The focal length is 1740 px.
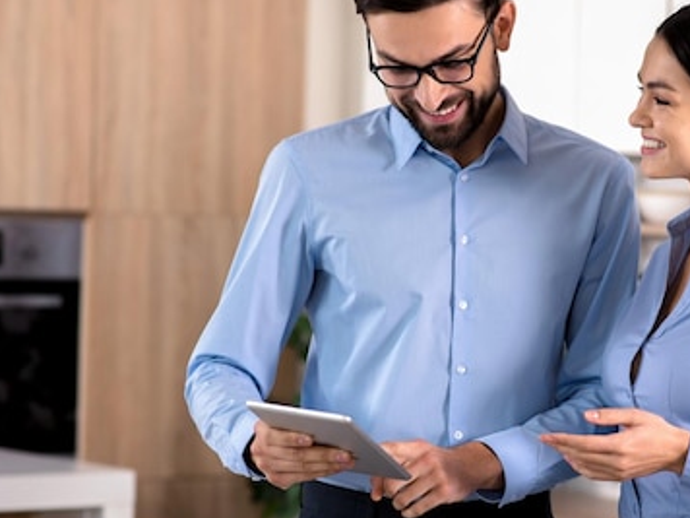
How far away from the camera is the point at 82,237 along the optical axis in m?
4.77

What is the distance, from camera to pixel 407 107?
7.00 feet

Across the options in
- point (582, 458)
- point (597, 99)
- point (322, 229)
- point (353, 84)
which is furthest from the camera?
point (353, 84)

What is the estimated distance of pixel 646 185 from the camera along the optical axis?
13.6 ft

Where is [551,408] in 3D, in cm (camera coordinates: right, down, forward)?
(26, 19, 222)

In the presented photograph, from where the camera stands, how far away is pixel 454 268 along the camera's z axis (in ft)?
7.11

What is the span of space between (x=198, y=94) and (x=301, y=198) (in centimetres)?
264

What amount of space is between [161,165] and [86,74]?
1.05ft

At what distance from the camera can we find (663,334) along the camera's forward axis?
79.8 inches

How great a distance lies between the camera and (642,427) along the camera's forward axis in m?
1.86

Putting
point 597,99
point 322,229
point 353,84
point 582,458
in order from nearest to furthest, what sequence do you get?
point 582,458 → point 322,229 → point 597,99 → point 353,84

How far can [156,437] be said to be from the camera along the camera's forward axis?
188 inches

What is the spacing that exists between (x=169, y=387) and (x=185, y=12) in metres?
1.02

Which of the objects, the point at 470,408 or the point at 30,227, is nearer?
the point at 470,408

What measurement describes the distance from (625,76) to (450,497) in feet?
7.25

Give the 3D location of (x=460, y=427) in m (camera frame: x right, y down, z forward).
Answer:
(0.14, 0.21, 2.15)

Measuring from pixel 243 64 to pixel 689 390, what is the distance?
10.0 feet

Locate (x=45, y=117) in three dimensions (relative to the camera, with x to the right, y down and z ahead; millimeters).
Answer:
(-789, -374, 4641)

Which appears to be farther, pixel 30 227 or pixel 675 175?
pixel 30 227

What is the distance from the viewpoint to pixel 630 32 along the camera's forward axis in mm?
4004

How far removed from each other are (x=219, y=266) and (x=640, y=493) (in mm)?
2897

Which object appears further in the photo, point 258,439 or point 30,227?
point 30,227

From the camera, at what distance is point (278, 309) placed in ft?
7.33
